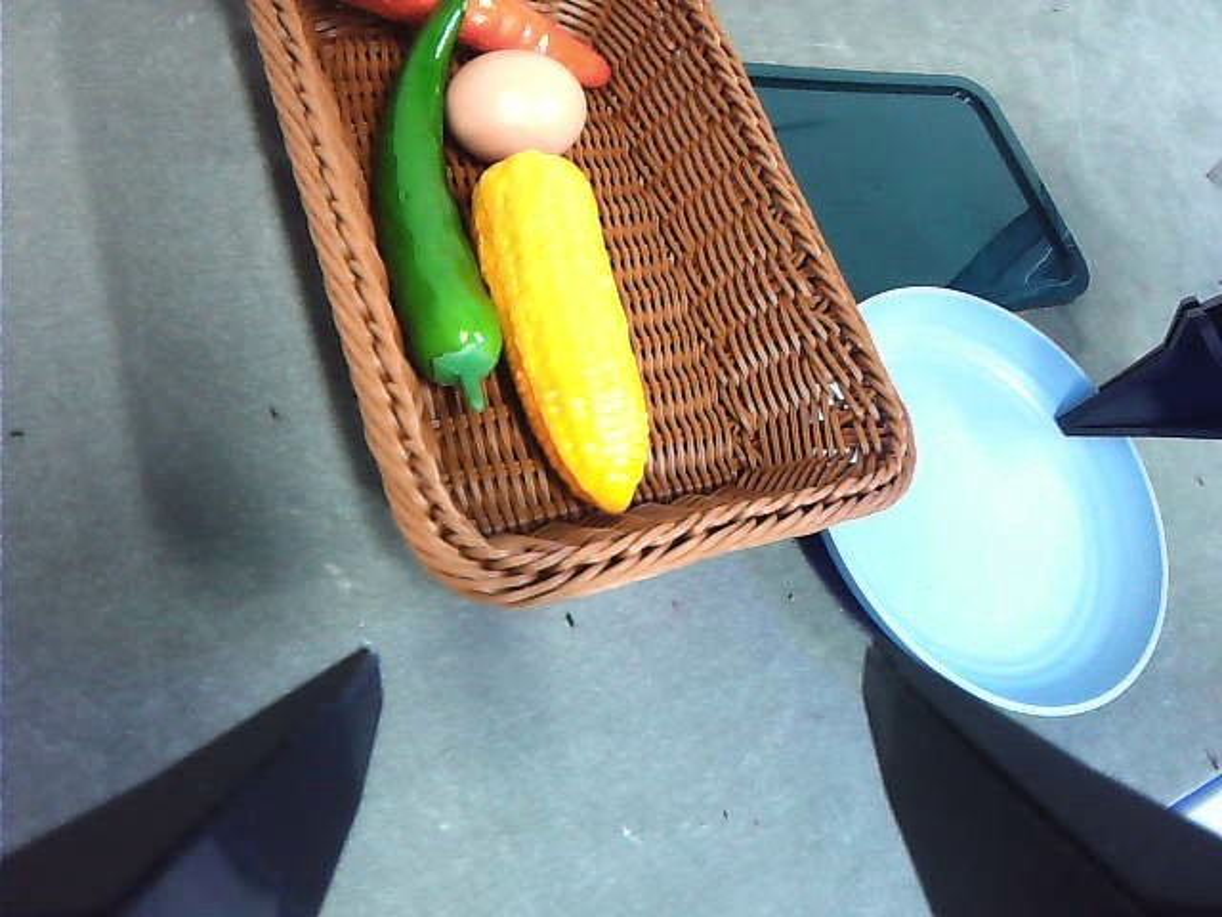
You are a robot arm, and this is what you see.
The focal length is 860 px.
Can you tell whether the corn is broader than 22 mm?

yes

Of the corn and the brown wicker basket, which sits deeper in the scene?

The brown wicker basket is the more distant one.

The carrot and the green pepper: which is further from the camera?

The carrot lies farther out.

